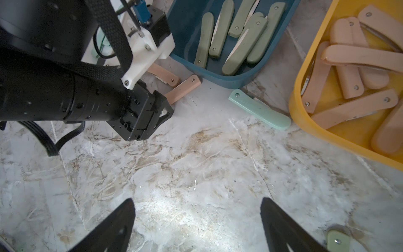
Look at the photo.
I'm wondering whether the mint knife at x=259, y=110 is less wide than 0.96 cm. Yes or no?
No

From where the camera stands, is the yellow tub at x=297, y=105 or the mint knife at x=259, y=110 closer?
It's the yellow tub.

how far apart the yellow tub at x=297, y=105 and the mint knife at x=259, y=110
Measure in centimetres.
Around 6.6 cm.

